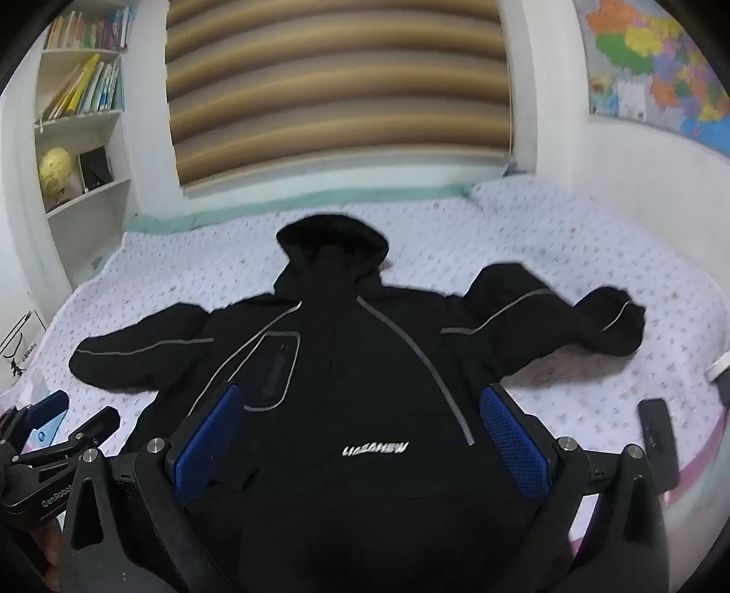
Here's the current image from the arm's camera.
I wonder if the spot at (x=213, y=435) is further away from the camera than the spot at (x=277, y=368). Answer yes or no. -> No
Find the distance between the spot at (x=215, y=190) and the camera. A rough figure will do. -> Approximately 102 cm
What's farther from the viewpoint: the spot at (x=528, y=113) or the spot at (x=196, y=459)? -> The spot at (x=528, y=113)
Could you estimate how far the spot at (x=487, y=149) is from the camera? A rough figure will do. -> Approximately 96 cm
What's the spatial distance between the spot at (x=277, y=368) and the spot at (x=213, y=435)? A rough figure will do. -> Approximately 37 cm
